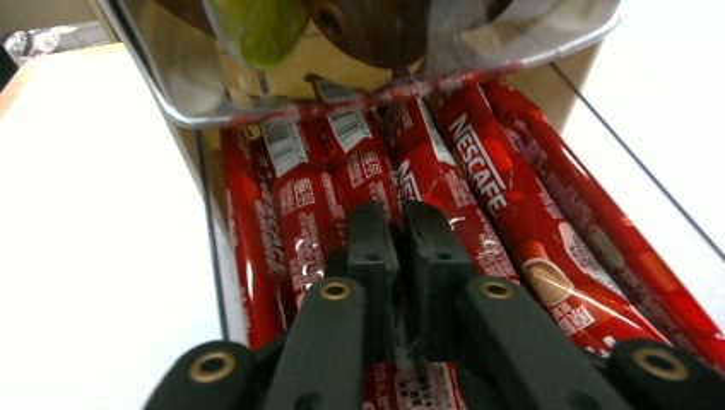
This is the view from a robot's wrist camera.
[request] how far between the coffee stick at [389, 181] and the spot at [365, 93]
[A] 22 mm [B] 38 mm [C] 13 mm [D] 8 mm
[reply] [B] 38 mm
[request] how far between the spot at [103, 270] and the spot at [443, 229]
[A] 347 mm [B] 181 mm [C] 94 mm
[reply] [B] 181 mm
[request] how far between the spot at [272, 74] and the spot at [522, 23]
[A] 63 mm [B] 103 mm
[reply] [A] 63 mm
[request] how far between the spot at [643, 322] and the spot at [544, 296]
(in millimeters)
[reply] 23 mm
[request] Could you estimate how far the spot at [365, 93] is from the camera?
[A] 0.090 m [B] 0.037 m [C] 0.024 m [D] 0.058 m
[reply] [A] 0.090 m
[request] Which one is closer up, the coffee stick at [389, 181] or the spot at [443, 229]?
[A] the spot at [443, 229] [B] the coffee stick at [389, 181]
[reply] [A] the spot at [443, 229]
